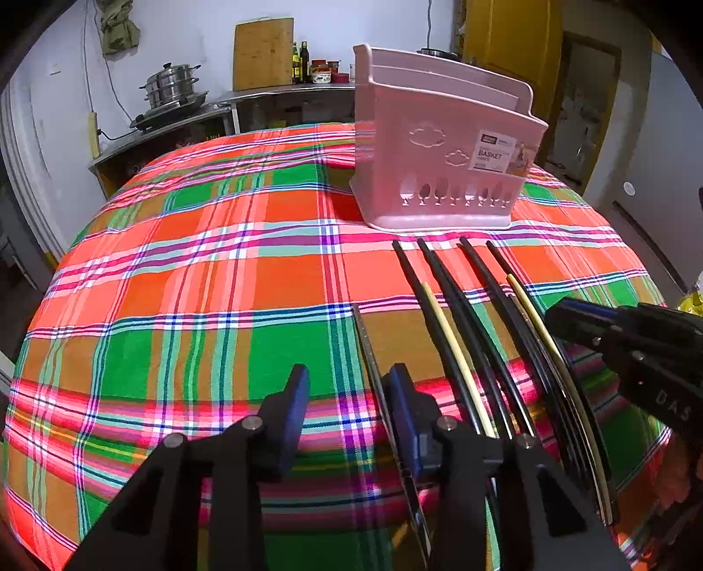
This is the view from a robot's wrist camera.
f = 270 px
> depth check: pixel (471, 379) vs pixel (155, 195), which is farther
Pixel (155, 195), it's more distant.
> What is the distance between the camera and pixel (375, 202)?
Looks like 190 mm.
> depth of pixel (374, 299)
It's 156 mm away.
